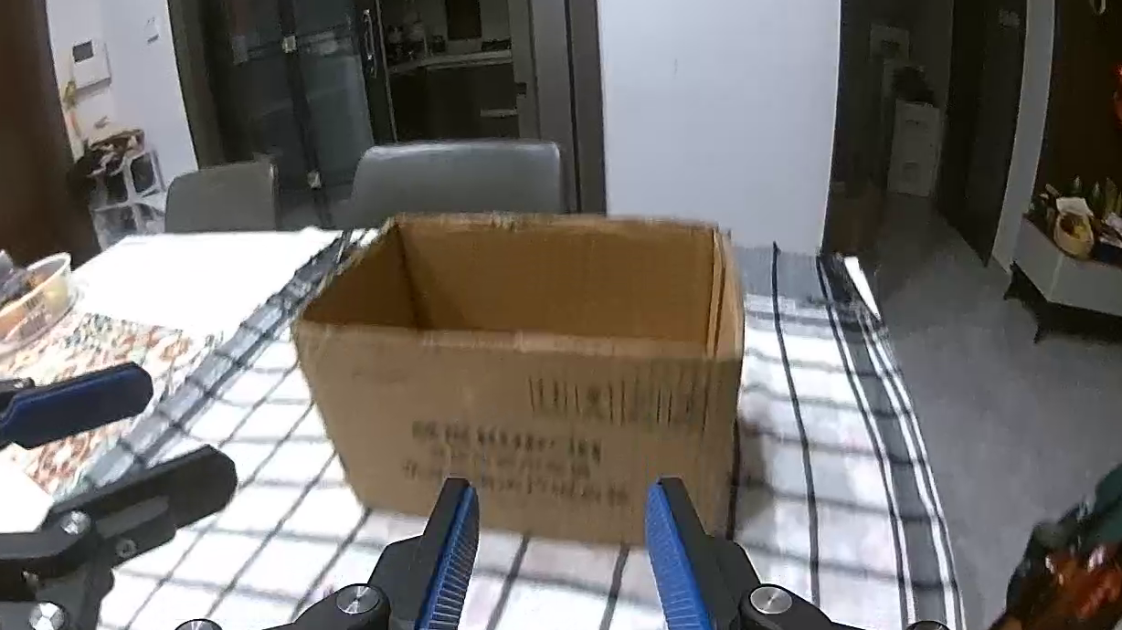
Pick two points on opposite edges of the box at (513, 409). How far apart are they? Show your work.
Actual span ≈ 20.1 cm
Edges: (504, 529), (528, 216)
Apparent span = √((528 − 504)² + (529 − 216)²) = 314 px
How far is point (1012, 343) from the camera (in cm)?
161.8
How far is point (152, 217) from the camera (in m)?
1.745
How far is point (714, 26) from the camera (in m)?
1.147
